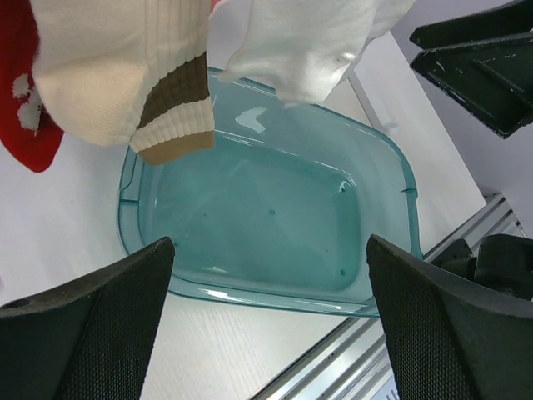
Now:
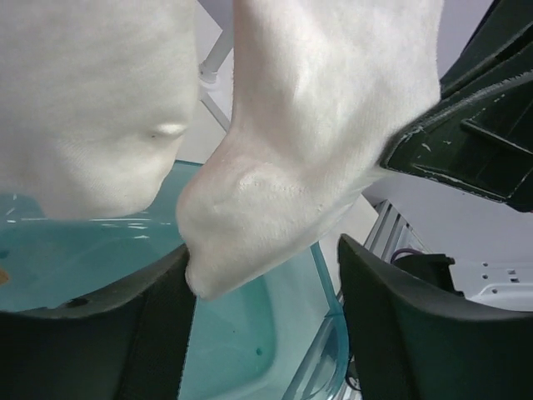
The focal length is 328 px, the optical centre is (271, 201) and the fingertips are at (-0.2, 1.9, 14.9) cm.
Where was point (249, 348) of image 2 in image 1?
[336, 267]
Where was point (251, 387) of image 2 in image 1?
[332, 293]
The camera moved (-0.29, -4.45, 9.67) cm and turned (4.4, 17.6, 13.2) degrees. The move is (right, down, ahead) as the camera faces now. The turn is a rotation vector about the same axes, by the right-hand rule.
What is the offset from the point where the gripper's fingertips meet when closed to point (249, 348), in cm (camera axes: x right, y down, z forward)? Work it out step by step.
In image 1: (336, 267)
Lens distortion: small
Corrected for the turn = (336, 267) rotated by (-4.4, -17.6, -13.2) degrees = (252, 287)
Disparity in y = 287 - 348 = -61 px
Pixels from centre = 287 - 201 = 86 px
Depth = (focal length * move down - pixels from centre * move ahead) / disparity = (328 * (-4.45) - 86 * 9.67) / (-61) = (-1459.6 - 831.62) / (-61) = -2291.22 / (-61) = 37.6 cm
Right of the camera: about -2.5 cm
Down from the camera: about 17.0 cm
From the fingertips = (right, down, depth) - fingertips = (-2.5, 17.0, 37.6) - (-0.2, 1.9, 14.9) = (-2.3, 15.1, 22.7) cm
Between the fingers? no
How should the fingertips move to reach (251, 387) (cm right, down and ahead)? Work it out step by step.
In image 1: (332, 293)
Lens distortion: small
Corrected for the turn = (332, 293) rotated by (-4.4, -17.6, -13.2) degrees = (254, 314)
Disparity in y = 314 - 387 = -73 px
Pixels from centre = 314 - 201 = 113 px
Depth = (focal length * move down - pixels from centre * move ahead) / disparity = (328 * (-4.45) - 113 * 9.67) / (-73) = (-1459.6 - 1092.71) / (-73) = -2552.31 / (-73) = 35.0 cm
Right of the camera: about -2.2 cm
Down from the camera: about 20.1 cm
From the fingertips = (right, down, depth) - fingertips = (-2.2, 20.1, 35.0) - (-0.2, 1.9, 14.9) = (-2.0, 18.2, 20.1) cm
Between the fingers? no
